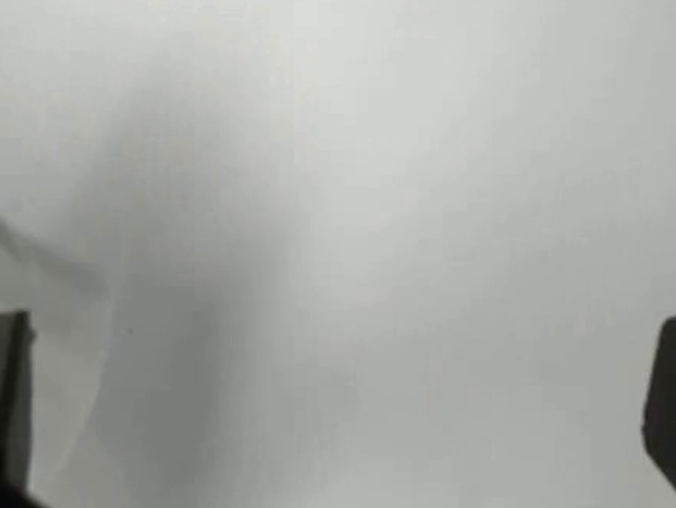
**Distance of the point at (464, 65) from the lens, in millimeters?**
399

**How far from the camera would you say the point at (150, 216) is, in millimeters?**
424

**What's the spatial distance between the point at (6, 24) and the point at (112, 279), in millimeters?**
106

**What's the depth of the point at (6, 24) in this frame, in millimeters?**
416

